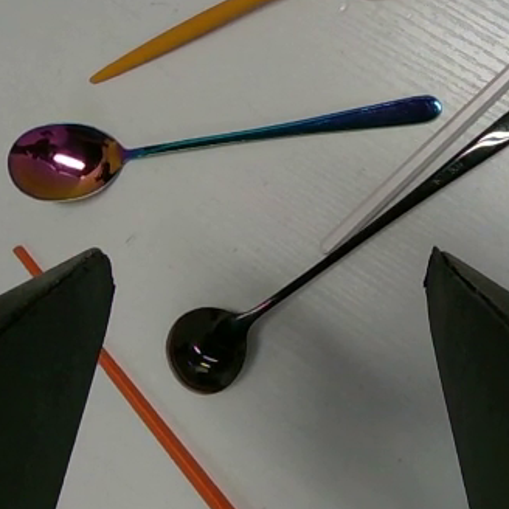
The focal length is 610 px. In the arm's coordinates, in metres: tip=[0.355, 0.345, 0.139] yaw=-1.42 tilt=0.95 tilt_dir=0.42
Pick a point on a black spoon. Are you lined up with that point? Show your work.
Black spoon: at (371, 227)
Where the gripper would land, going straight down: (376, 241)
Offset right in the image ≈ -0.001 m
Offset up in the image ≈ 0.006 m
Image right, in the arm's axes = (cos(yaw), sin(yaw)) = (cos(-1.42), sin(-1.42)) = (0.150, -0.989)
Image up, in the arm's axes = (-sin(yaw), cos(yaw)) = (0.989, 0.150)
Move = offset right * image right + offset up * image up = -0.001 * (0.150, -0.989) + 0.006 * (0.989, 0.150) = (0.006, 0.002) m
Target = tip + move = (0.355, 0.345) + (0.006, 0.002) = (0.361, 0.347) m
Distance to move = sqrt(0.006^2 + 0.002^2) = 0.006 m
Lined up (within 0.02 m)? 0.006 < 0.02, so yes
